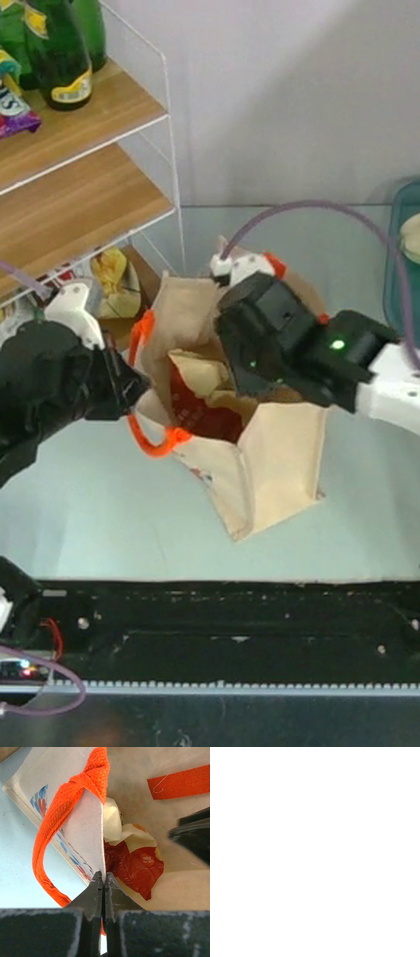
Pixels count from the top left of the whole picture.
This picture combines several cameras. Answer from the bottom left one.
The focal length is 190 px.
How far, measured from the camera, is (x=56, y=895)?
7.35 inches

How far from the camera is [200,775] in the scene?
269 millimetres

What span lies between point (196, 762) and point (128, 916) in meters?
0.301

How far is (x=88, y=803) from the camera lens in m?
0.131

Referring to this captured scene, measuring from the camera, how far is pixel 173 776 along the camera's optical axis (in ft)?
0.962

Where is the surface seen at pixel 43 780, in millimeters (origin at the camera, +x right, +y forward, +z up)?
(-74, 227, 86)

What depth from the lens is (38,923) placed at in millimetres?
33

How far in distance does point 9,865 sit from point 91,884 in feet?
0.864

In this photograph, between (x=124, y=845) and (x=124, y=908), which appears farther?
(x=124, y=845)

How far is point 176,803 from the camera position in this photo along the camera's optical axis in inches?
12.41

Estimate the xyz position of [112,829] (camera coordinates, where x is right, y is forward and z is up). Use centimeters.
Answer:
(1.0, 24.7, 2.9)

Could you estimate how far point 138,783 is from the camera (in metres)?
0.333

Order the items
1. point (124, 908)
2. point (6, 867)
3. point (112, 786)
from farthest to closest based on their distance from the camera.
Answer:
point (112, 786) → point (6, 867) → point (124, 908)

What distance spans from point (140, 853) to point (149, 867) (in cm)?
2.9

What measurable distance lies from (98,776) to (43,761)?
0.434 feet

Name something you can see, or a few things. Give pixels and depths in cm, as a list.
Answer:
- orange handle (65,812): 14.1 cm
- red snack packet (139,865): 32.1 cm

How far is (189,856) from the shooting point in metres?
0.313

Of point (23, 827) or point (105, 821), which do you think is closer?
point (105, 821)
